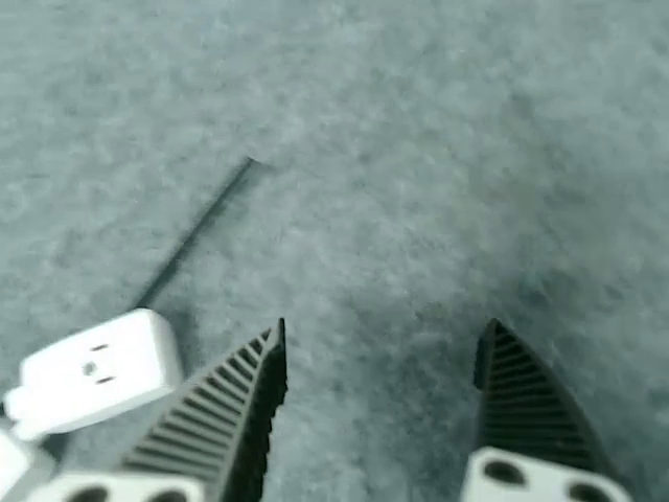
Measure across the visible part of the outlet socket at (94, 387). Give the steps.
Actual size ≈ 3.3 cm
Edge pixels: (74, 333), (106, 417)
Size in pixels = √((106 - 74)² + (417 - 333)²) = 90 px
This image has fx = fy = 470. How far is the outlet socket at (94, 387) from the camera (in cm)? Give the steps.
Depth = focal length · actual size / size in pixels = 470 · 3.3 / 90 = 17.2 cm
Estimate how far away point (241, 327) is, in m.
0.184
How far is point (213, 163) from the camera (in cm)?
21.7
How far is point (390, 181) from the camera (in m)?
0.194
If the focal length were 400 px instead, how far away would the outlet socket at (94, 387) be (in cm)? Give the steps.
Depth = focal length · actual size / size in pixels = 400 · 3.3 / 90 = 14.7 cm
